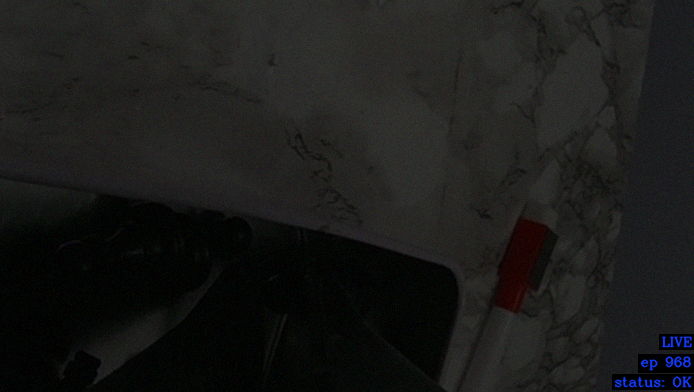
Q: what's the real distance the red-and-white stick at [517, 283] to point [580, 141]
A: about 71 mm
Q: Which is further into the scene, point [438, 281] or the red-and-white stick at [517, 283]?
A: the red-and-white stick at [517, 283]
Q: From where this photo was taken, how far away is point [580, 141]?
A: about 290 mm
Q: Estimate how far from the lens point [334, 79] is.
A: about 175 mm
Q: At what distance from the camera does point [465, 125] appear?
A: about 223 mm
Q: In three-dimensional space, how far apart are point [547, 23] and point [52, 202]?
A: about 188 mm
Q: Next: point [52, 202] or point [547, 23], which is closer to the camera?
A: point [52, 202]
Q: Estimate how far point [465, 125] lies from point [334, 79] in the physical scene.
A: about 63 mm
